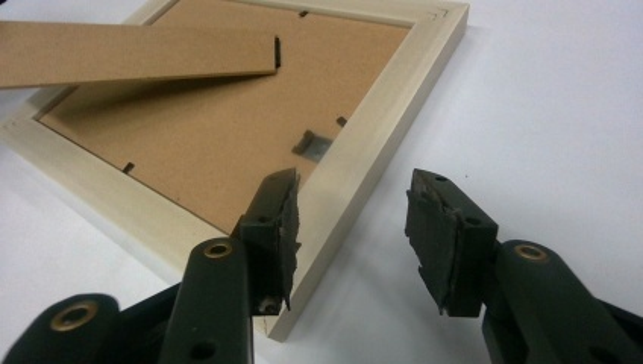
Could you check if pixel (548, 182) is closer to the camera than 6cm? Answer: No
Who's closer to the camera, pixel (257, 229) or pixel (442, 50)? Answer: pixel (257, 229)
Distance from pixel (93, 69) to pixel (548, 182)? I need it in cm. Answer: 23.1
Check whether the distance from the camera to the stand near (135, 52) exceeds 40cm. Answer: No
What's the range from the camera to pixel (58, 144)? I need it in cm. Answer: 19.9
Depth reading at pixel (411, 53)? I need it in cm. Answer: 17.8
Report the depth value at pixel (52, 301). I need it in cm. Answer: 16.3
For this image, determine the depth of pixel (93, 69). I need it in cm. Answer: 17.5
